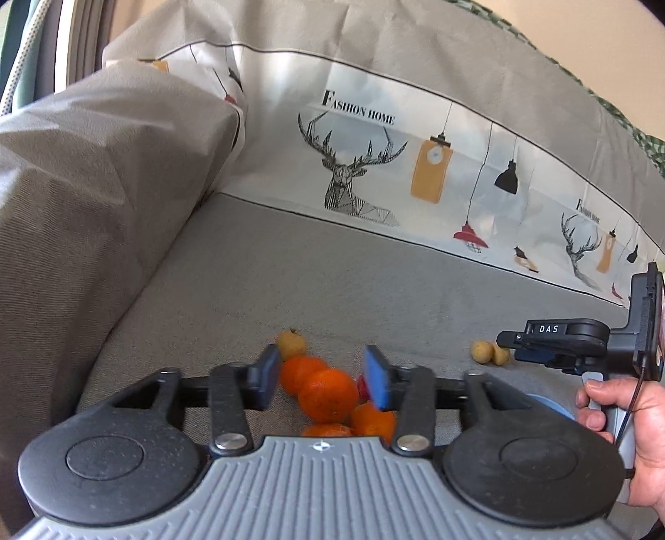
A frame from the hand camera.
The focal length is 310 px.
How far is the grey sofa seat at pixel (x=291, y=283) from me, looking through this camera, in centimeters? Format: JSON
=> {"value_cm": 32.1}
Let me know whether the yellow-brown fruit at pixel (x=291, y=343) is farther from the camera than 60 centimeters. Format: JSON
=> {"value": false}
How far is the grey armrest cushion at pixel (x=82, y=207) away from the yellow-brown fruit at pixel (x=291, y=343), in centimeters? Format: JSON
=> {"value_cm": 17.8}
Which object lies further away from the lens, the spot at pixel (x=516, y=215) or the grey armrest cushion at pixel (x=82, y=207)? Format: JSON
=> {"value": "spot at pixel (x=516, y=215)"}
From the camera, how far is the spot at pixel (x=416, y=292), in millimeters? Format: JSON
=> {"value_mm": 370}
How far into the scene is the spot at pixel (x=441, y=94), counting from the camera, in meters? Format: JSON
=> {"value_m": 0.445}
